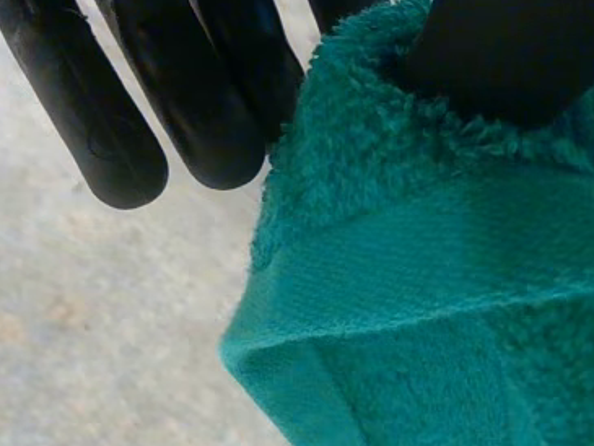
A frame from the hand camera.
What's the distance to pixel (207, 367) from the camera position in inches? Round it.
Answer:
about 30 inches
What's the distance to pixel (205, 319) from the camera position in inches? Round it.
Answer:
about 30 inches
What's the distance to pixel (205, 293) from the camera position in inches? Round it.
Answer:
about 30 inches
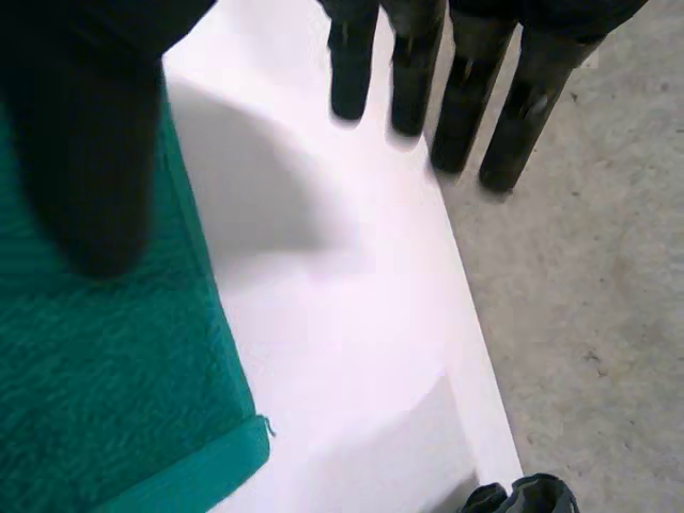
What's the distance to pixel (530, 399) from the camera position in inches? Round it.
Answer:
about 19 inches
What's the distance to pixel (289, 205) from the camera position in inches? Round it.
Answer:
about 8 inches
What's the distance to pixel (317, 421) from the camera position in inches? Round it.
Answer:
about 7 inches
